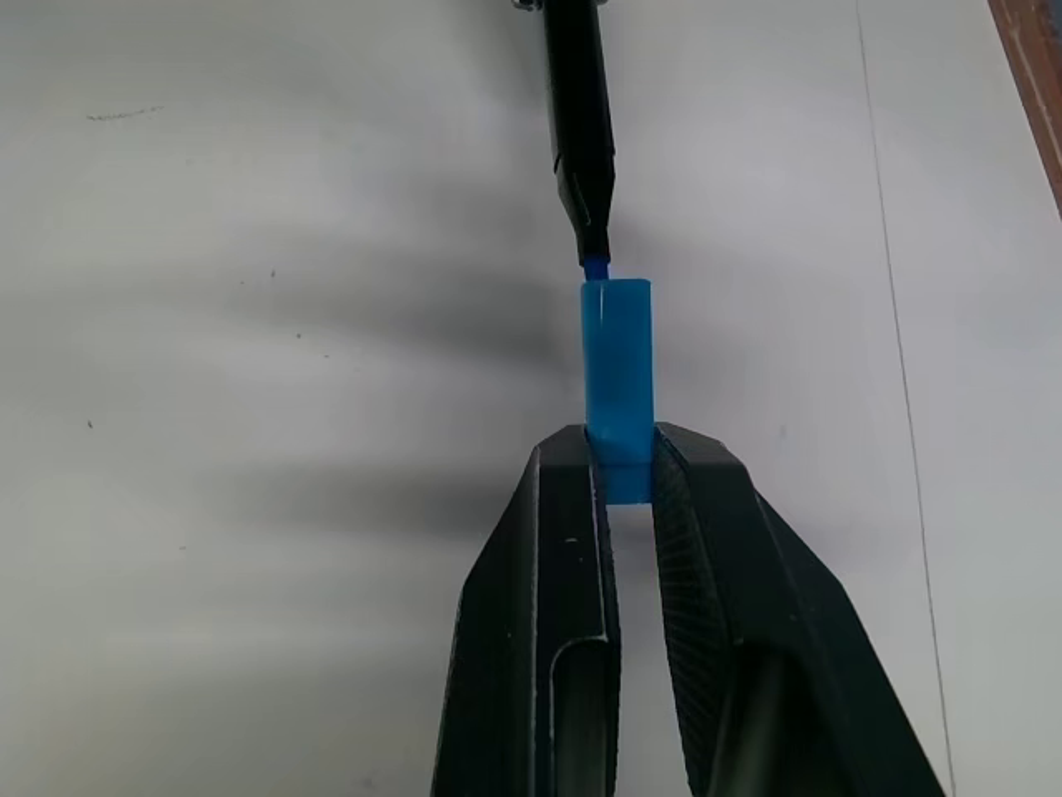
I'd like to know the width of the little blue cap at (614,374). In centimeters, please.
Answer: 1.0 cm
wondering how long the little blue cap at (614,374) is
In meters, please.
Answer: 0.033 m
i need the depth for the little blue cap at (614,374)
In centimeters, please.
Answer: 9.7 cm
